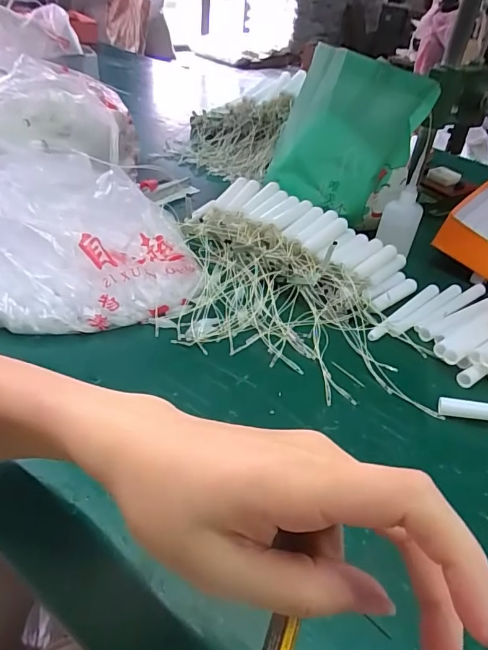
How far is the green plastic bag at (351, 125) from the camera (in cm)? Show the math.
Edge pixels: (385, 61), (323, 209)
Actual size ≈ 22.8 cm
Size in the image = sqrt((385 - 323)^2 + (209 - 61)^2) = 160 px
Focal length ≈ 450 px
Distance from the camera = focal length * actual size / size in the image = 450 * 22.8 / 160 = 64.1 cm
